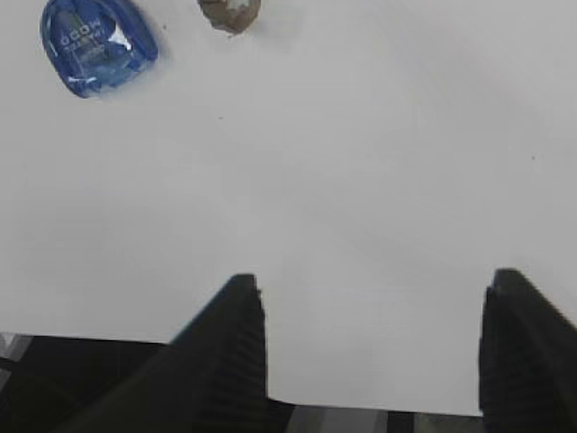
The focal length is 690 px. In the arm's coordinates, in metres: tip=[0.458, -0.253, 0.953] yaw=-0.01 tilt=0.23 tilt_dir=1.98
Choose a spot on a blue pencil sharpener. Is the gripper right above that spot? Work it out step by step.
Blue pencil sharpener: at (95, 33)
Where the gripper would land: (399, 123)
Offset right in the picture: about -0.116 m
Offset up in the picture: about 0.036 m
Picture right, in the arm's axes = (cos(yaw), sin(yaw)) = (cos(-0.01), sin(-0.01)) = (1.000, -0.010)
Picture up, in the arm's axes = (-sin(yaw), cos(yaw)) = (0.010, 1.000)
Move = offset right * picture right + offset up * picture up = -0.116 * (1.000, -0.010) + 0.036 * (0.010, 1.000) = (-0.116, 0.037) m
New position = tip + move = (0.458, -0.253) + (-0.116, 0.037) = (0.342, -0.216) m
Distance to move = sqrt((-0.116)^2 + 0.037^2) = 0.122 m
Lined up (within 0.02 m)? 0.122 >= 0.02, so no
